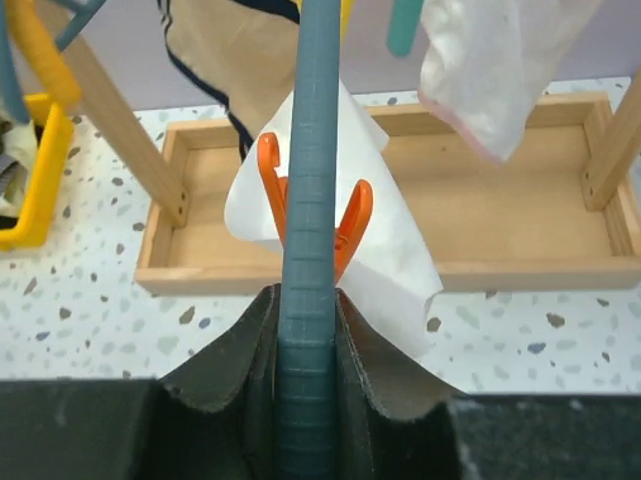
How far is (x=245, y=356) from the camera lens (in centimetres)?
9.1

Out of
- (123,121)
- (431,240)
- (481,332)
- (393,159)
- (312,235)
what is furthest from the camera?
(393,159)

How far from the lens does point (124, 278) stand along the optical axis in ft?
2.15

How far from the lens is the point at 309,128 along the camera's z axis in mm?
113

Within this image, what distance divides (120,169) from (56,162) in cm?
9.5

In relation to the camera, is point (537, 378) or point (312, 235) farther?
point (537, 378)

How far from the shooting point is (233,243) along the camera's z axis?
2.127ft

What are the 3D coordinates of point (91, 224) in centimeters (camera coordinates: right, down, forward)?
(-32.7, -2.3, 70.1)

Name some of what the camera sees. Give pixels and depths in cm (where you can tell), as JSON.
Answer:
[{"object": "pinkish garment", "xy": [502, 42], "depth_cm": 30.9}, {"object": "beige garment", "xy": [226, 42], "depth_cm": 34.7}, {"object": "orange clip", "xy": [358, 211], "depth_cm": 14.9}, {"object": "blue hanger bar", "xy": [309, 181]}]

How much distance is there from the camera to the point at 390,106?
659mm

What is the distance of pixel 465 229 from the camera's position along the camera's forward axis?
0.61 m

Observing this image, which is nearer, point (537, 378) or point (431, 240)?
point (537, 378)

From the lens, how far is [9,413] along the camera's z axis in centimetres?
3.3

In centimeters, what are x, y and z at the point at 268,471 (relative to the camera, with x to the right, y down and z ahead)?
(-0.9, 4.2, 9.0)

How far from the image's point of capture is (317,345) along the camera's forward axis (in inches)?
4.03

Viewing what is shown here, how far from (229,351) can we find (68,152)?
79.1 cm

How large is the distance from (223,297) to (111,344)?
0.15m

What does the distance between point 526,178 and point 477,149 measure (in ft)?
0.92
